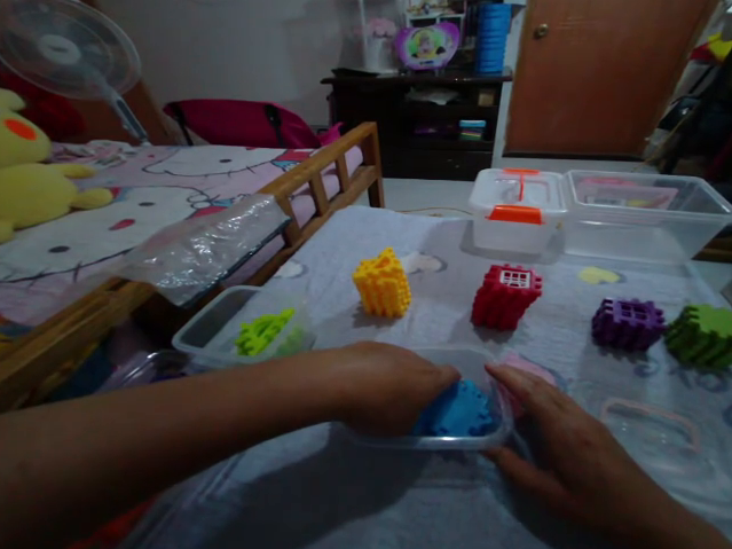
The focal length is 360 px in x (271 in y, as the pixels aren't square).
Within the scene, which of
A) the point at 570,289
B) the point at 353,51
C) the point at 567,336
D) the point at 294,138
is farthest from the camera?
the point at 353,51

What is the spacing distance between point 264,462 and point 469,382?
19.6 centimetres

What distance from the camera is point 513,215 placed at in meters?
0.47

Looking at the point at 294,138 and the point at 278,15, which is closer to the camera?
the point at 294,138

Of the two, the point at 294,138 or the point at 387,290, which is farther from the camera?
the point at 294,138

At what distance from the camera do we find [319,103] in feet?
6.59

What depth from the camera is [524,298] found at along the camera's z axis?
359mm

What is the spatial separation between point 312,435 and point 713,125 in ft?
8.45

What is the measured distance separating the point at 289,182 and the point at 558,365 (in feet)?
1.95

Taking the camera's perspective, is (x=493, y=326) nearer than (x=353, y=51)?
Yes

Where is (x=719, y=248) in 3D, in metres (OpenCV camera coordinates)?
(1.424, -0.133, 1.281)

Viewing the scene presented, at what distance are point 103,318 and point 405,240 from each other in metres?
0.41

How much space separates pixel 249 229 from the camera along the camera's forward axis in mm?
577

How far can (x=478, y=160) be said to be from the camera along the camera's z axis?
175.4 cm

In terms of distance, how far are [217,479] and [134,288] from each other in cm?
26.2

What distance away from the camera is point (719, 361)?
354mm

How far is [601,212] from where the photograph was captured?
466 mm

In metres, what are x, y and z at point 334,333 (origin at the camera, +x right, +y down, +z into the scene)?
(-0.035, 0.092, 0.456)

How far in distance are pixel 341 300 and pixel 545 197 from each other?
366 mm

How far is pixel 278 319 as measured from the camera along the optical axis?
405mm

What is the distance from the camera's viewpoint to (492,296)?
376 millimetres

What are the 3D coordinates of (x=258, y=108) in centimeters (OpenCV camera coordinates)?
(-36.9, -75.4, 116.2)

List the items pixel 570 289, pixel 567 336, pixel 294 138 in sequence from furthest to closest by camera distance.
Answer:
1. pixel 294 138
2. pixel 570 289
3. pixel 567 336
